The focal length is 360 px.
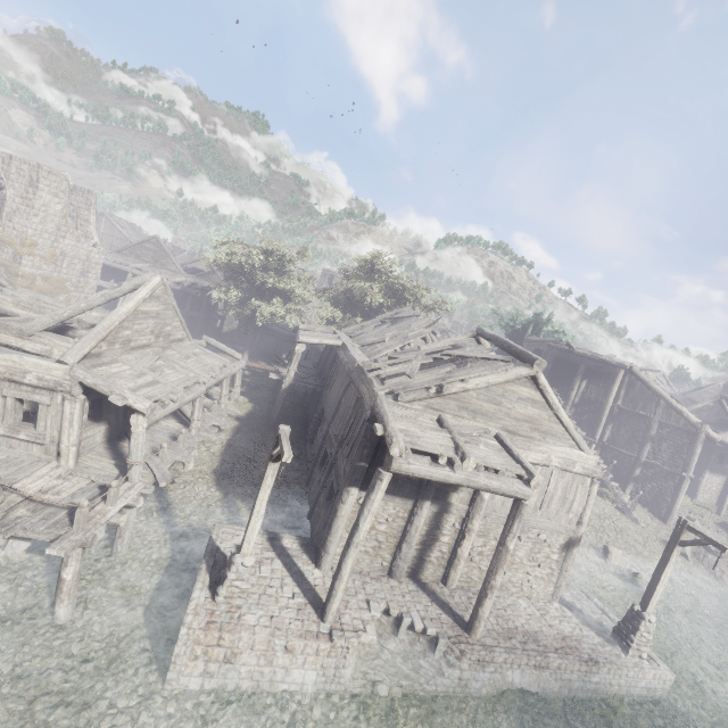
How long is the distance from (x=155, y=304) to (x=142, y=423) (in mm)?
5683

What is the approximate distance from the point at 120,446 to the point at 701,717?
21.8 m

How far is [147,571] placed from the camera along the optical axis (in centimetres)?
1123

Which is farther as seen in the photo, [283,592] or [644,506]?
[644,506]

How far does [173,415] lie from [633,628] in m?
20.2

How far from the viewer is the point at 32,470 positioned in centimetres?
1063

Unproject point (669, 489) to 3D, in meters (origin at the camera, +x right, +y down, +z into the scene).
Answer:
(20.06, 8.26, 23.91)

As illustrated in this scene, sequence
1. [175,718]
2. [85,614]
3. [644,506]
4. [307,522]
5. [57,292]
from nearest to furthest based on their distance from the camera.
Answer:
[175,718]
[85,614]
[307,522]
[644,506]
[57,292]

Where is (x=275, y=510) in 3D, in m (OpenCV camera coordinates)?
(-3.78, 6.26, 15.59)

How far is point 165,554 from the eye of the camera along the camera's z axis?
472 inches

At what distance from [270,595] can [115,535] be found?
5.55m

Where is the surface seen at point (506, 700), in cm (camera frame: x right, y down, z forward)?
(417, 983, 1064)

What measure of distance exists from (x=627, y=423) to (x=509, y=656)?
2151cm

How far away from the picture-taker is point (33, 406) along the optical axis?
16719mm

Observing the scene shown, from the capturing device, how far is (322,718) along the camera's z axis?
8836 millimetres

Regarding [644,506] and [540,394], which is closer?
[540,394]

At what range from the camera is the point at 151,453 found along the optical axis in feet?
43.9

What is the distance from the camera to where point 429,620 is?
36.4 ft

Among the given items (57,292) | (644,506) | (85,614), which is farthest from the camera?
(57,292)

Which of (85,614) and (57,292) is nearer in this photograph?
(85,614)

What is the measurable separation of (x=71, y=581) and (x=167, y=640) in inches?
113

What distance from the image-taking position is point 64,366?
10.8 m

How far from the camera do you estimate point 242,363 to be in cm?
2217
